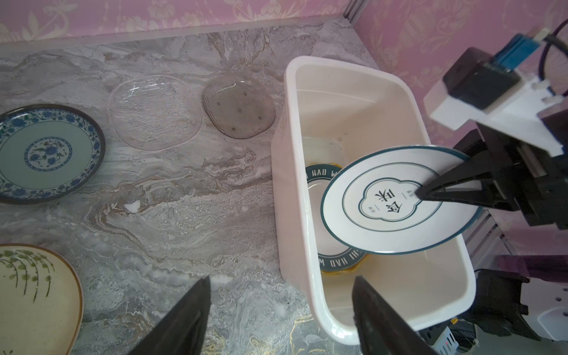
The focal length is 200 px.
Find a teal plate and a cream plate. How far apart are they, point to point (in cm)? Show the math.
Teal plate: pixel (52, 139), depth ≈ 31.3 cm
Cream plate: pixel (375, 216), depth ≈ 26.4 cm
Offset across the image ≈ 49.7 cm
Depth offset = 31.3 - 26.4 = 4.9 cm
Total distance = sqrt(offset across the image^2 + depth offset^2) = sqrt(49.7^2 + 4.9^2) = 49.9 cm
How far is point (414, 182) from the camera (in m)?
0.233
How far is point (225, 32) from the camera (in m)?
0.491
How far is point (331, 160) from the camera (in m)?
0.467
